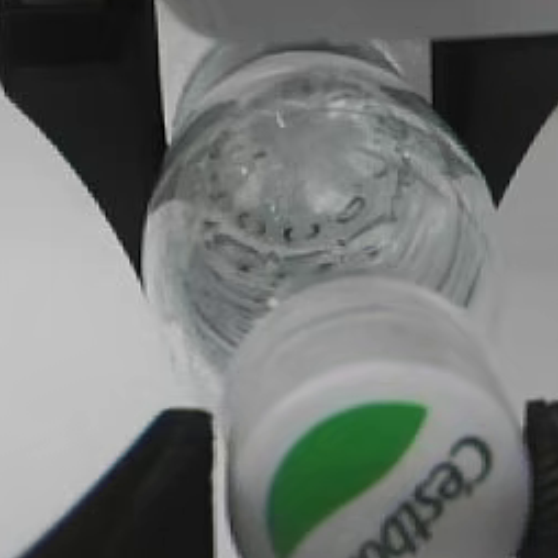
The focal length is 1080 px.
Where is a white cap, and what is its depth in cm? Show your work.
Pixel: (376, 451)
Endpoints: (229, 461), (523, 447)
Apparent size = √((523 − 229)² + (461 − 447)²) = 294 px
Physical size ≈ 2.9 cm
Distance from the camera = focal length × physical size ÷ apparent size = 1080 × 2.9 ÷ 294 = 10.7 cm
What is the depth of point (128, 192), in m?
0.193
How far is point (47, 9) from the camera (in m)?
0.177
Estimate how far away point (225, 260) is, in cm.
15.8
